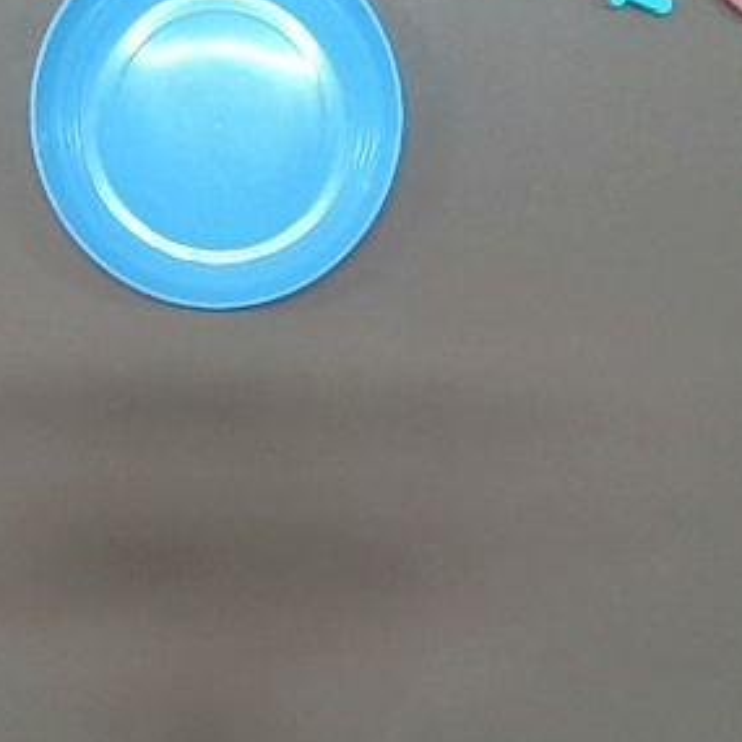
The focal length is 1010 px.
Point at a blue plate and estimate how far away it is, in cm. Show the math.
Pixel: (214, 82)
Opposite edges: (32, 115), (402, 115)
Size in the image = 402 - 32 = 370 px
Physical size: about 19.7 cm
Distance from the camera = focal length * physical size / size in the image = 1010 * 19.7 / 370 = 53.8 cm
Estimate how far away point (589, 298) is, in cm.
58.2
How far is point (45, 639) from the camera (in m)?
0.645
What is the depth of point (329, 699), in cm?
65.5
